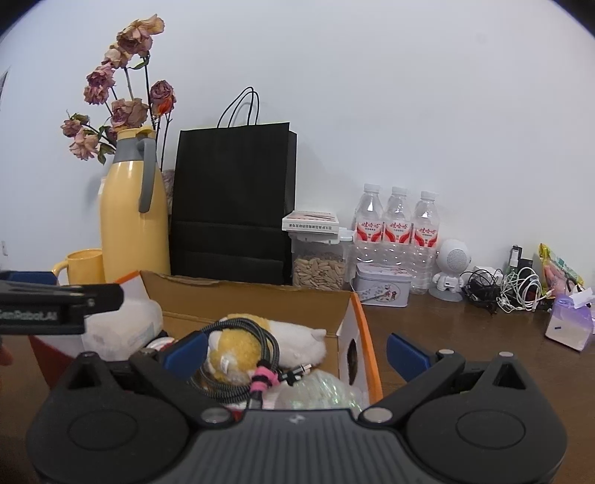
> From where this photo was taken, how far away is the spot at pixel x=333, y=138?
It's about 22 inches away.
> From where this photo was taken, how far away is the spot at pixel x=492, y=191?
It's about 21 inches away.
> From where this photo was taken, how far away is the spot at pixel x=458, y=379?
It's about 3 inches away.
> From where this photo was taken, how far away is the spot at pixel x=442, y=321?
It's about 17 inches away.
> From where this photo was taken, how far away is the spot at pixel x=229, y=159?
It's about 20 inches away.
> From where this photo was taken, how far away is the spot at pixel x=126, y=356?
It's about 9 inches away.
